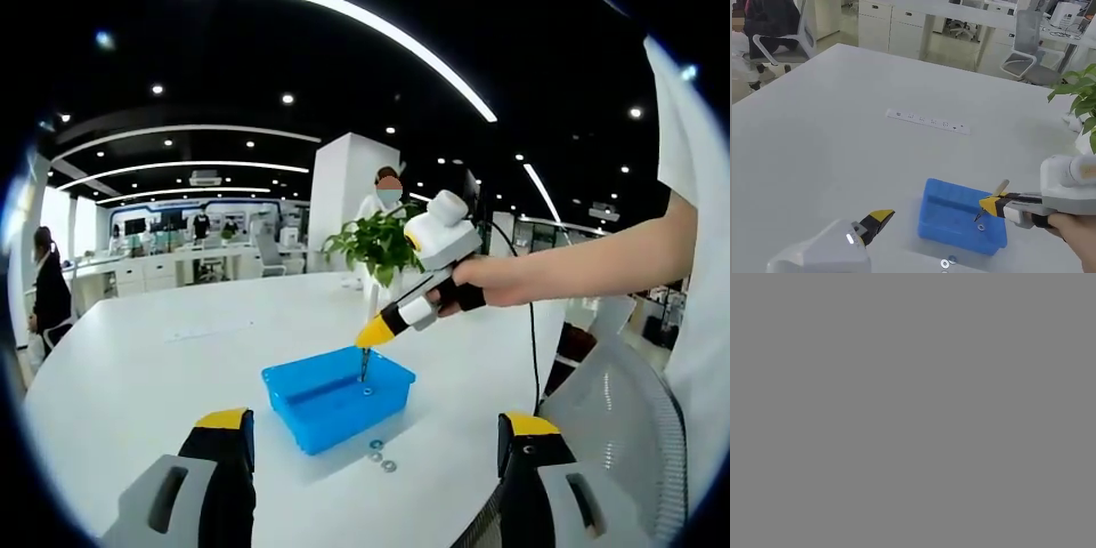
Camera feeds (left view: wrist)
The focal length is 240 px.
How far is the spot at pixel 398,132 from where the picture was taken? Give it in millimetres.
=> 2779 millimetres
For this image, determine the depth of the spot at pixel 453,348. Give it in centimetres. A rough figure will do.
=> 50 centimetres
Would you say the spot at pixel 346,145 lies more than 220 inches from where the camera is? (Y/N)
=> N
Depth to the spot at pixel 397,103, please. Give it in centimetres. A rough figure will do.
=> 211 centimetres
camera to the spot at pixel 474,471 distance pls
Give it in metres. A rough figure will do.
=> 0.20 metres
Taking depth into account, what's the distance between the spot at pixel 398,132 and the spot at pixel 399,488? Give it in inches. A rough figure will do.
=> 141 inches
